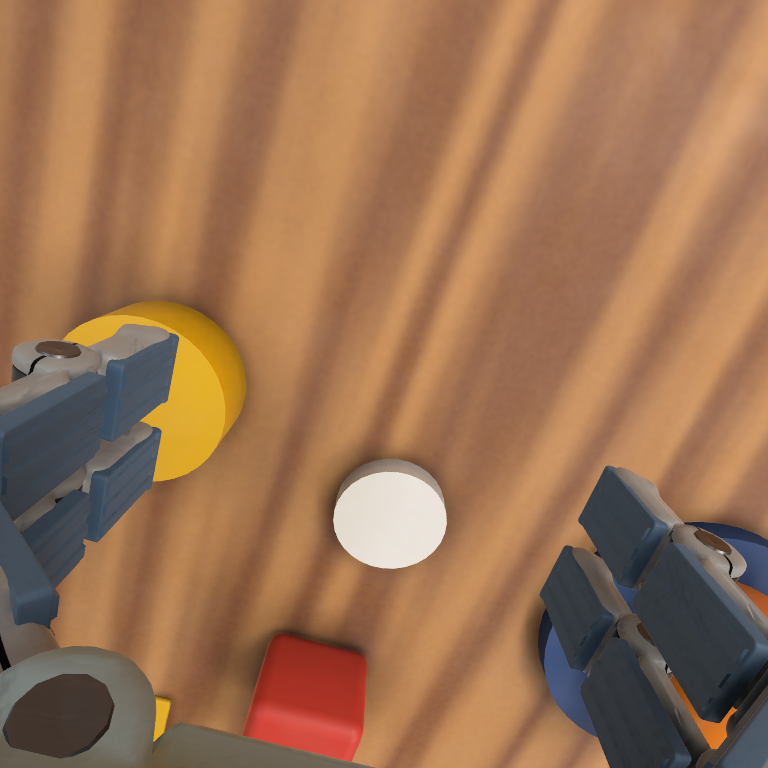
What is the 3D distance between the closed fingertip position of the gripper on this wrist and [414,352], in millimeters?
118

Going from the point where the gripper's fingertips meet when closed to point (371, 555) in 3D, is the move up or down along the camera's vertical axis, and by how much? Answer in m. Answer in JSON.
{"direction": "down", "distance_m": 0.067}

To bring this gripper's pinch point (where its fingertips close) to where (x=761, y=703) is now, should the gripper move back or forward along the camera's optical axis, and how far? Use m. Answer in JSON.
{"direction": "back", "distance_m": 0.071}

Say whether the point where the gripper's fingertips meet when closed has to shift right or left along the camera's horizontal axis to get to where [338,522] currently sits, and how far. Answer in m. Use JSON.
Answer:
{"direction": "left", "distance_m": 0.022}

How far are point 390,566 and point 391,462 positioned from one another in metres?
0.059

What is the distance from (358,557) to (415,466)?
0.059 metres

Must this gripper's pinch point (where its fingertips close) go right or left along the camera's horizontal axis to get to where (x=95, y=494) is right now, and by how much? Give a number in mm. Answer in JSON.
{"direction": "left", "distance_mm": 64}

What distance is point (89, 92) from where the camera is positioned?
22.0cm

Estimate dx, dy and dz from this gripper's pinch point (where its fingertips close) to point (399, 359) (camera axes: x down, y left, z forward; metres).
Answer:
(-0.038, -0.010, 0.110)

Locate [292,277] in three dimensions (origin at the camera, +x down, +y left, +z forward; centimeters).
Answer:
(-5.1, 4.3, 24.4)

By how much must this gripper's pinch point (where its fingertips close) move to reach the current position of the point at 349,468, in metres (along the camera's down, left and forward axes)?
(0.020, 0.016, 0.131)

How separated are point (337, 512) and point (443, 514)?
0.056m

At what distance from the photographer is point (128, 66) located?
0.216 m

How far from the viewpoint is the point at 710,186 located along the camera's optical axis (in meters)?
0.228

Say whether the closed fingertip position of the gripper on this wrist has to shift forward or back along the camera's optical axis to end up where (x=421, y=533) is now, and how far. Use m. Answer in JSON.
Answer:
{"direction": "forward", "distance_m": 0.128}

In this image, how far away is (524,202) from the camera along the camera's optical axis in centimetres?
23.1

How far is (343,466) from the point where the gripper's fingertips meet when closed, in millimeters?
134

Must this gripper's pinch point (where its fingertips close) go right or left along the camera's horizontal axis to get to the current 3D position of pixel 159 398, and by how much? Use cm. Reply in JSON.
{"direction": "left", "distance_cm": 5.5}

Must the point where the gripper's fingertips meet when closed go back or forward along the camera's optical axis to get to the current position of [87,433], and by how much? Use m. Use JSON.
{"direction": "back", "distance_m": 0.047}

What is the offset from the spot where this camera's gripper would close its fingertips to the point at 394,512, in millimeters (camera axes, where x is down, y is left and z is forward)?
(42, -8, 124)
